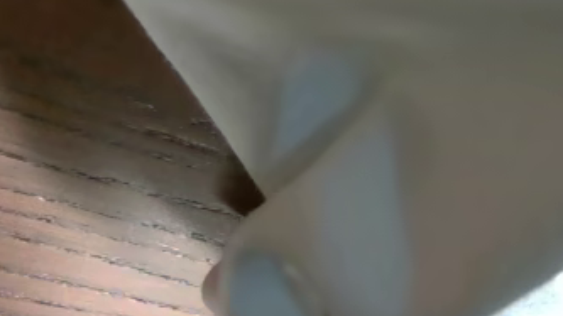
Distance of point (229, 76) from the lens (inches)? 2.7
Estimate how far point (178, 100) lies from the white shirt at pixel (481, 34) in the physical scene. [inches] 1.5
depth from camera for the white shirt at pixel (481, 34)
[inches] 2.5
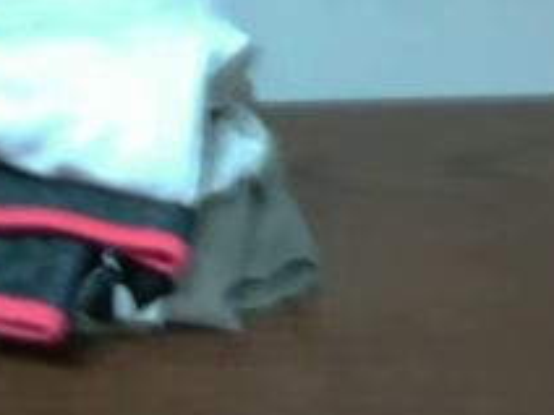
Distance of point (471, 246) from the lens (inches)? 18.9
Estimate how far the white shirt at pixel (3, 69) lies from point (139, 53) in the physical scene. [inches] 2.1
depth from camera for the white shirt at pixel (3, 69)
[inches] 14.3
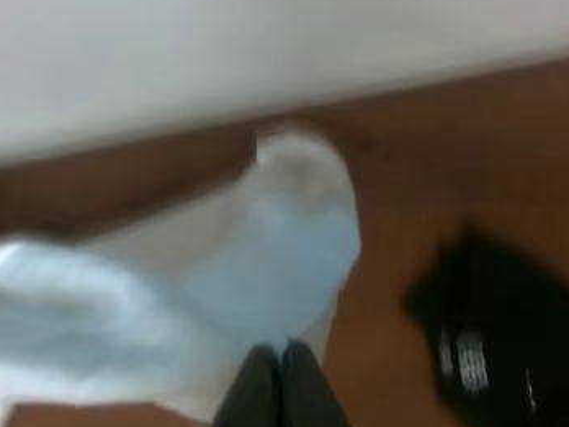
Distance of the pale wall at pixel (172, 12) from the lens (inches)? 20.9
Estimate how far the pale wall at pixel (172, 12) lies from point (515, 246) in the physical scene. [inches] 17.4
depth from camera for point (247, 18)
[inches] 21.9
